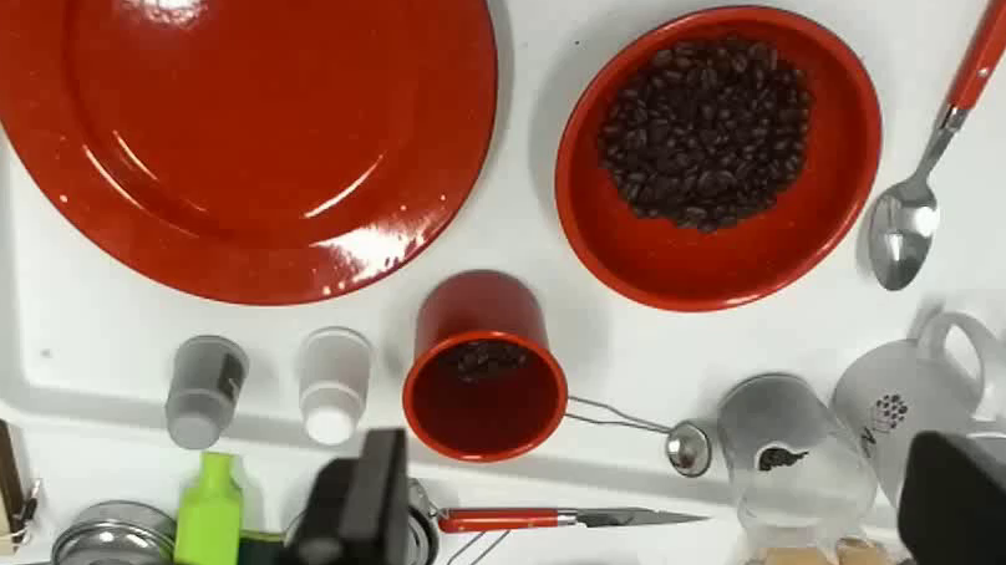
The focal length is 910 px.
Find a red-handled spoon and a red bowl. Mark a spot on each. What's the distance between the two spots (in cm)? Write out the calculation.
Red-handled spoon: at (908, 222), depth ≈ 54.0 cm
Red bowl: at (763, 259), depth ≈ 52.5 cm
Gap across the image ≈ 9.3 cm
Depth gap = 54.0 - 52.5 = 1.5 cm
Distance = √(gap across the image² + depth gap²) = √(9.3² + 1.5²) = 9.4 cm
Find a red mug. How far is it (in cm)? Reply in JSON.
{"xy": [484, 310], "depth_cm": 52.0}
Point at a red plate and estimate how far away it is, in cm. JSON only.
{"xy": [235, 97], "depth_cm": 48.0}
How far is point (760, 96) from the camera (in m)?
0.485
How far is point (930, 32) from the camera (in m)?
0.486
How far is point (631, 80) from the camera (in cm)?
48.3
